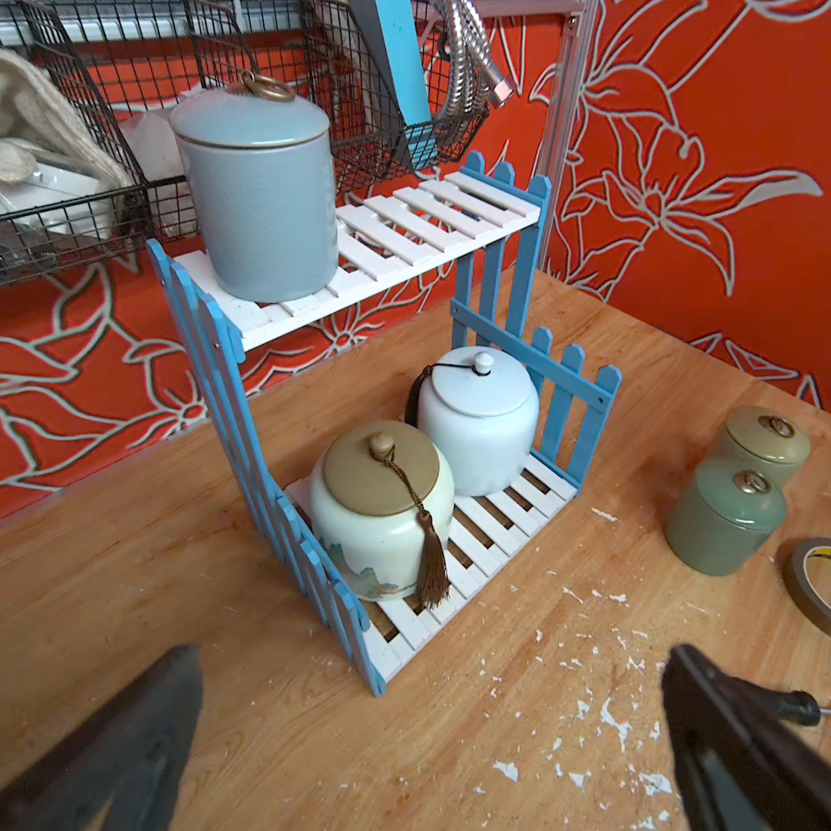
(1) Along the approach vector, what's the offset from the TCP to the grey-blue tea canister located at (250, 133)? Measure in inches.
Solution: Around 7 in
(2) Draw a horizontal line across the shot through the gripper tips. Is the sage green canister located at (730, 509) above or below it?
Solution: Above
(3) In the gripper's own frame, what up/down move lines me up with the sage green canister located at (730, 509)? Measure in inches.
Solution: Down: 7 in
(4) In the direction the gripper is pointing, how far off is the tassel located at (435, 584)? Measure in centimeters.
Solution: Around 22 cm
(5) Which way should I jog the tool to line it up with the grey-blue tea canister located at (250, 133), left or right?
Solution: Left
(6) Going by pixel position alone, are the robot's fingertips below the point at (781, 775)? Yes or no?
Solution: No
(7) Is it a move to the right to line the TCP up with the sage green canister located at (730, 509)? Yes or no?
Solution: Yes
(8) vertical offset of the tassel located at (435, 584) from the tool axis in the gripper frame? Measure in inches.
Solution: Down: 9 in
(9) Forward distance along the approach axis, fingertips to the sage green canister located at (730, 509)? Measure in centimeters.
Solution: Around 27 cm
